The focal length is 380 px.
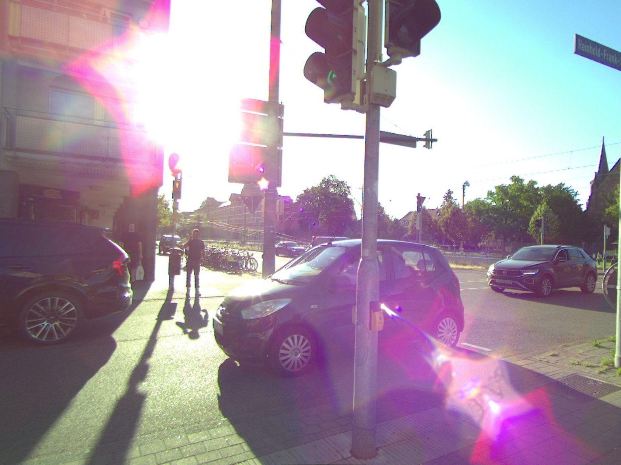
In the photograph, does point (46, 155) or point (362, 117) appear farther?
point (46, 155)

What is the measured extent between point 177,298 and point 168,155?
12.5 ft

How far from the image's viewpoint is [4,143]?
35.9ft

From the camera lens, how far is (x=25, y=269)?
5431mm

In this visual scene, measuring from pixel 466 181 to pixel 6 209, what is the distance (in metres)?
64.8

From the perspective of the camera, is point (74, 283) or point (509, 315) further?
point (509, 315)

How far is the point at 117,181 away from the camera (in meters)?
13.2

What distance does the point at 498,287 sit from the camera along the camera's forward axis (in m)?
12.7

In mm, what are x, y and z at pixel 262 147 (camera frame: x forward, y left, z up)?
(15375, 1887, 3264)

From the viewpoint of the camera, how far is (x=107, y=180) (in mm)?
13049

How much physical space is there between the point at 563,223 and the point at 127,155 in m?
85.2

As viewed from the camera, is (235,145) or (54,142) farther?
(235,145)

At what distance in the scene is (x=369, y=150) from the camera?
2609 mm

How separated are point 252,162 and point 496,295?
387 inches

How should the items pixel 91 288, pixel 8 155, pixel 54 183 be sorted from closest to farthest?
pixel 91 288 → pixel 8 155 → pixel 54 183

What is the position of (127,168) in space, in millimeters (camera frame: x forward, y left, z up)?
(11988, 5595, 1875)

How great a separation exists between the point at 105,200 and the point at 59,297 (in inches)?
709

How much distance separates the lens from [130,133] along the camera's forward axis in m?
11.5

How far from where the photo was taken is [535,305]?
30.5 ft

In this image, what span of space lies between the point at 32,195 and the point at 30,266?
10.7 meters

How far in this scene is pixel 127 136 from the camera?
11584 mm

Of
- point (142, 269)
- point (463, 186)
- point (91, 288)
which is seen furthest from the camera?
point (463, 186)

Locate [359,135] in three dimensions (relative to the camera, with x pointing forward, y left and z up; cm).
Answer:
(248, -32, 61)
